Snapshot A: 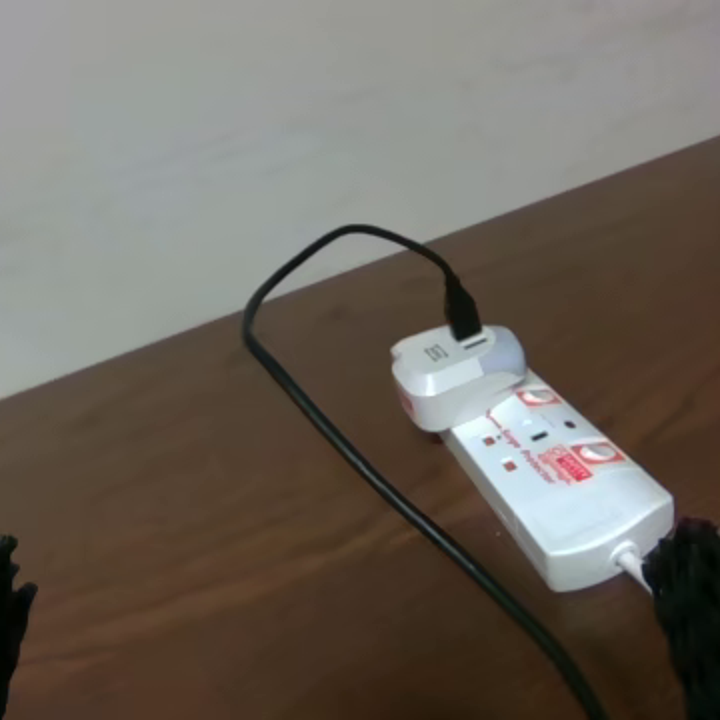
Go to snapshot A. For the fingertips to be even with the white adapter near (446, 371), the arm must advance 239 millimeters.
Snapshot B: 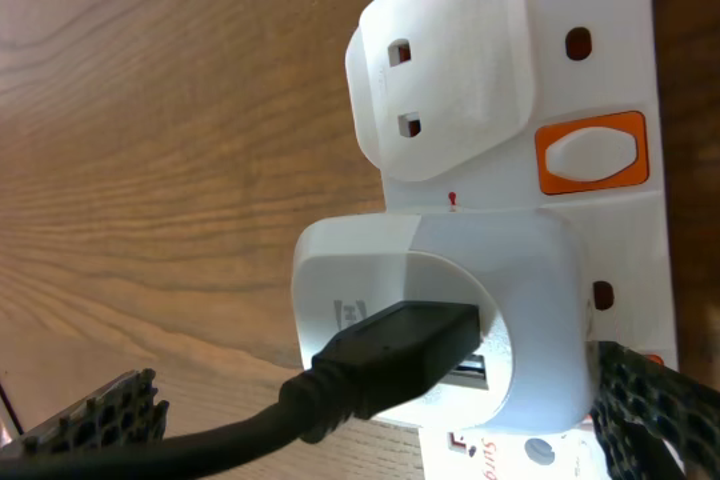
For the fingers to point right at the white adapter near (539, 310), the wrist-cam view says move up.
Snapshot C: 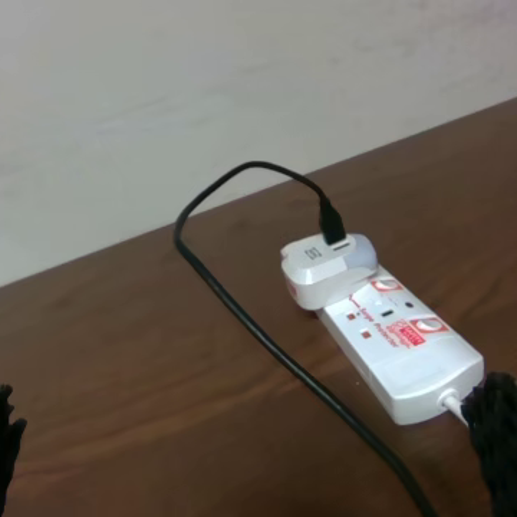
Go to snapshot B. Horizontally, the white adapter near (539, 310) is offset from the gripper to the right.
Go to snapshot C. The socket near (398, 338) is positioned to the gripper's right.
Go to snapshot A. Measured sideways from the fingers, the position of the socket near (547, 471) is 105 millimeters to the right.
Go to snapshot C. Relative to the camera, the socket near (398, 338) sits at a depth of 300 millimeters.
